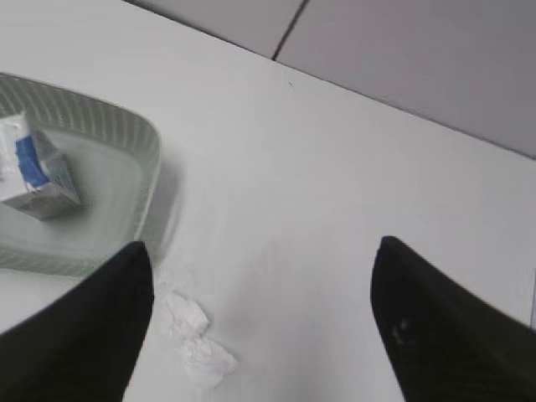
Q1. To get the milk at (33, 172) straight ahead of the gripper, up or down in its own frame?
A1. down

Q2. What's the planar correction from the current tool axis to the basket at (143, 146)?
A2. 0.114 metres left, 0.058 metres down

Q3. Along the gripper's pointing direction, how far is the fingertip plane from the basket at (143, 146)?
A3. about 0.283 metres

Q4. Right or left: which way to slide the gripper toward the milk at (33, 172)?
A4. left

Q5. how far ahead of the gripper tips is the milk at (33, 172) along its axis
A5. about 0.197 metres

